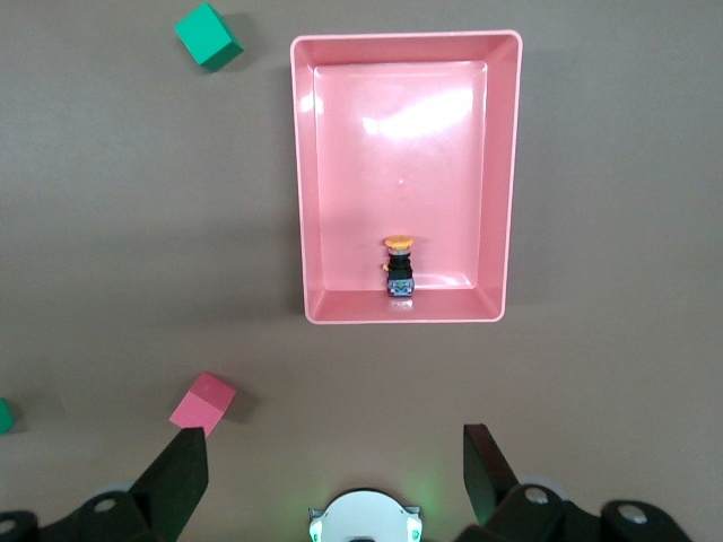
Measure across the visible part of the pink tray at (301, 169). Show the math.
Real span ≈ 32.5 cm
Edges: (405, 34), (408, 321)
Apparent span = √((408 − 405)² + (321 − 34)²) = 287 px
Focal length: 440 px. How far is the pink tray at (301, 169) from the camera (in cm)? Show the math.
Distance = focal length × real span ÷ apparent span = 440 × 32.5 ÷ 287 = 49.8 cm
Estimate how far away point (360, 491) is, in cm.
71.8
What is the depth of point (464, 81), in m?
0.548
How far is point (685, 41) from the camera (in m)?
0.530
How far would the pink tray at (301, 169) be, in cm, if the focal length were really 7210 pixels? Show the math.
Distance = focal length × real span ÷ apparent span = 7210 × 32.5 ÷ 287 = 816.5 cm
